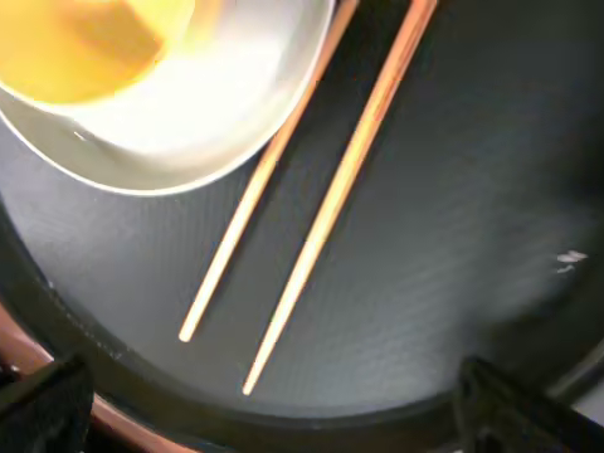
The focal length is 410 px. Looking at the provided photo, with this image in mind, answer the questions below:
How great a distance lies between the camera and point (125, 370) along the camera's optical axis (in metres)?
0.261

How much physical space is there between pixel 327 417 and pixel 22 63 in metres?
0.231

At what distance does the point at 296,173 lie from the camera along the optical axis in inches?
7.60

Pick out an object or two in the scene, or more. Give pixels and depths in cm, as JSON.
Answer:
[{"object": "chopsticks", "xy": [332, 206], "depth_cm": 19.4}]

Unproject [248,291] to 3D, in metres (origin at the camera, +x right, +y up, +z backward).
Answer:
(-0.029, -0.035, -0.221)

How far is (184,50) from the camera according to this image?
185 mm

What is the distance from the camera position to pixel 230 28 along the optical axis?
17.7 centimetres

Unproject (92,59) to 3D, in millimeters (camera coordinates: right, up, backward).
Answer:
(-95, 76, -178)

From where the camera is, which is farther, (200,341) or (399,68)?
(200,341)

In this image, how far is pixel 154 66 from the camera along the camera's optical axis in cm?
15.8

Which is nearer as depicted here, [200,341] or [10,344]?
[200,341]

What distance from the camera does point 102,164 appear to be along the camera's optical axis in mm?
213

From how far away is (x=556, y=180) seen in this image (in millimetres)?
168

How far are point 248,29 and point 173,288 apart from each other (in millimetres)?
145

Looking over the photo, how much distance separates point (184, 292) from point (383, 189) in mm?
127

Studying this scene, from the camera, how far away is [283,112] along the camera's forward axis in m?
0.172

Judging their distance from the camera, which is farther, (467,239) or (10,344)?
(10,344)

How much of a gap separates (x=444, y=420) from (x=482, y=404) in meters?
0.134
